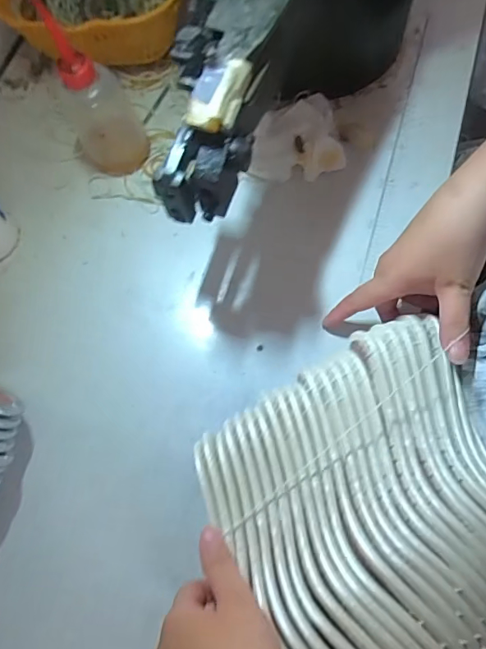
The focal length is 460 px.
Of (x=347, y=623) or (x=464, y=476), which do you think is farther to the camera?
(x=464, y=476)

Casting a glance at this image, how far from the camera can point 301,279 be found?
1.491 ft

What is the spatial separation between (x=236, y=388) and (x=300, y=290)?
0.378 feet

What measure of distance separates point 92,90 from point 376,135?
28.9cm

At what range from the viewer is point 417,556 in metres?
0.301

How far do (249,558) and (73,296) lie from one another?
29.1cm

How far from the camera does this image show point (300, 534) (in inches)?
12.64

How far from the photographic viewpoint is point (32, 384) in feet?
1.394

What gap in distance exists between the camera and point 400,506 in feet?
1.065

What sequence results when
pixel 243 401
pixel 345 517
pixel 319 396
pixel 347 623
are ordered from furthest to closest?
pixel 243 401 > pixel 319 396 > pixel 345 517 > pixel 347 623

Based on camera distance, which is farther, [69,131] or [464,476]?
[69,131]

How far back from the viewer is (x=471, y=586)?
0.971ft

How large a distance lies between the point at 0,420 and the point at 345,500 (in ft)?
0.879

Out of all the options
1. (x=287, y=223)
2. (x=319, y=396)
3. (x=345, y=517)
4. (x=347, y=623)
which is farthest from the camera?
(x=287, y=223)

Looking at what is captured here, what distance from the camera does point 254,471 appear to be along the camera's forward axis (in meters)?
0.347

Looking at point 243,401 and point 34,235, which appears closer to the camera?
point 243,401

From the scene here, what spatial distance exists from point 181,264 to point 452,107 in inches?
13.83

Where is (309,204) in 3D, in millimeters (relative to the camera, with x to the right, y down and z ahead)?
(70, -126, 481)

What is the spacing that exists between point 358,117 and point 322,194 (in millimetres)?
102

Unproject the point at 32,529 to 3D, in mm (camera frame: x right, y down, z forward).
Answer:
(-175, 170, 386)

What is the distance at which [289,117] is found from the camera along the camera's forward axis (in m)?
0.497

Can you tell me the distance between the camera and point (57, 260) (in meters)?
0.468

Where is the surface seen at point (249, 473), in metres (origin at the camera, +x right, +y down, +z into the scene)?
(0.005, 0.113, 0.347)
